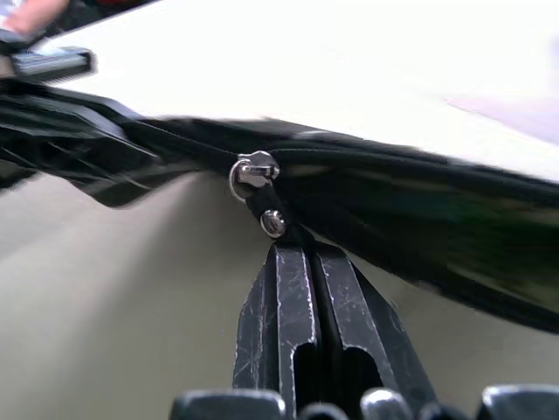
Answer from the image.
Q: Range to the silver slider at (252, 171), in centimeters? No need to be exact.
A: About 9 cm.
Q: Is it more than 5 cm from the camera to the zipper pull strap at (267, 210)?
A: Yes.
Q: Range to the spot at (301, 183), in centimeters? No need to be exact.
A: About 9 cm.
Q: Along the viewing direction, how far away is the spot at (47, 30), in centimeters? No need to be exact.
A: The spot at (47, 30) sits about 15 cm away.
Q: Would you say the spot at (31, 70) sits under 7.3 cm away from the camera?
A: No.
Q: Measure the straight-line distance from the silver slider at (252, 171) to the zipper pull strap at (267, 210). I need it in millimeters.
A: roughly 11 mm
